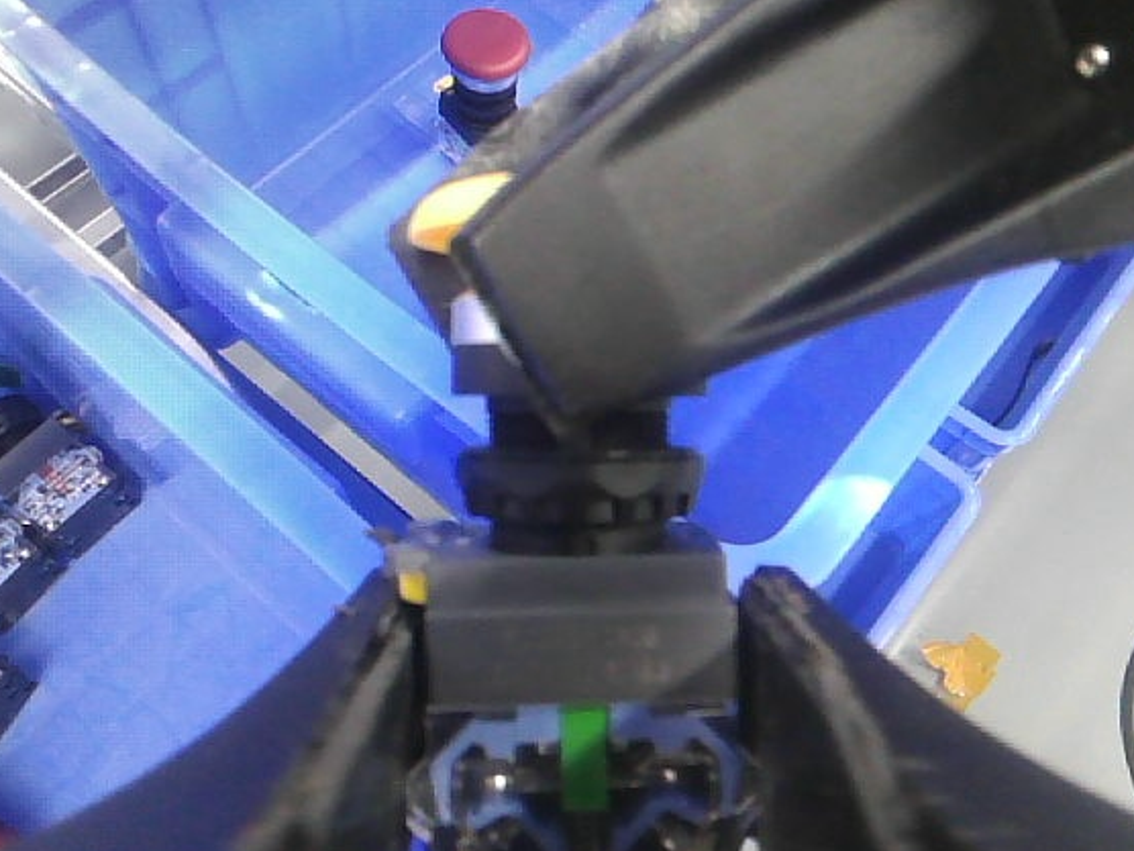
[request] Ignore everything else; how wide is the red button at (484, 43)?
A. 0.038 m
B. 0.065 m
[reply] A
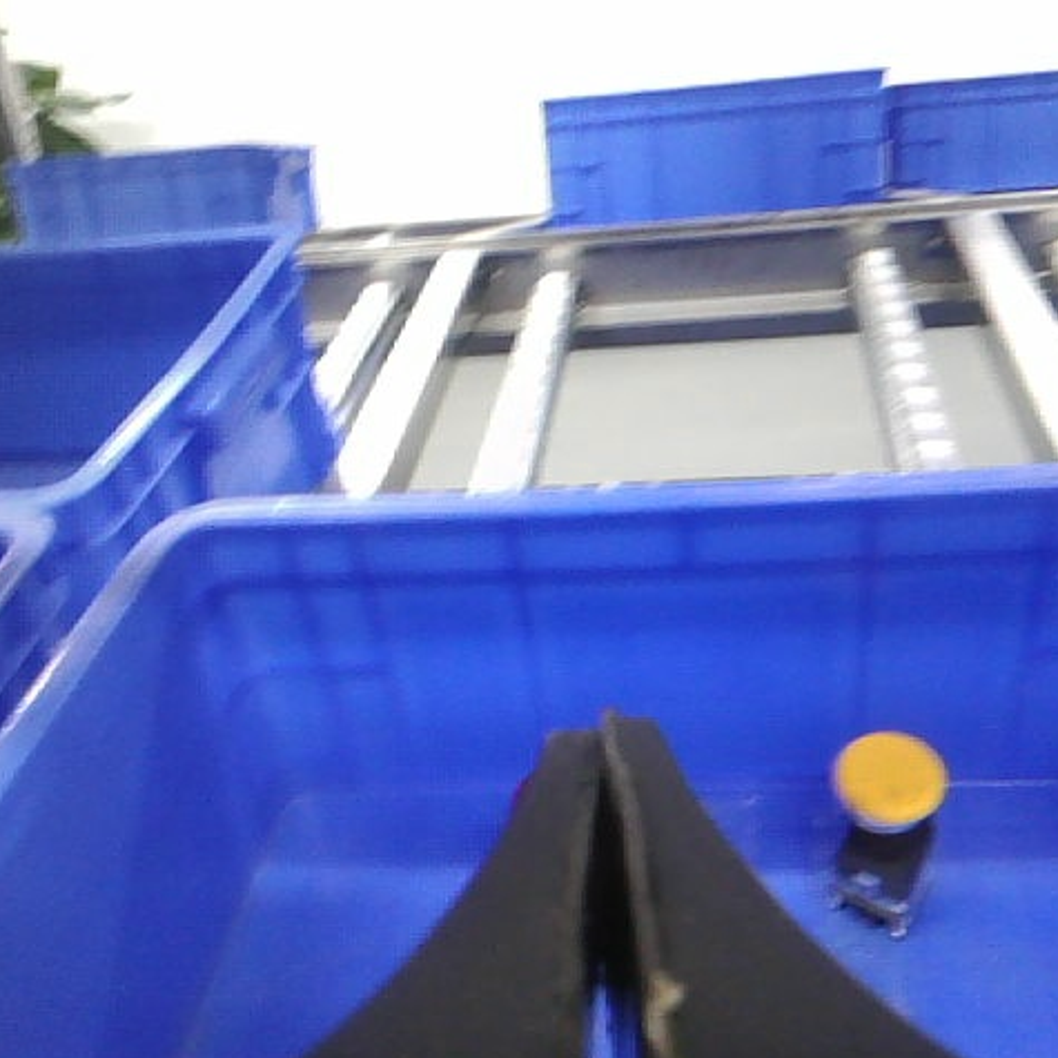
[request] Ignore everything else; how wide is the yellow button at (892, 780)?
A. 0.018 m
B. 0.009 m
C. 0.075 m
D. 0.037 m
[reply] D
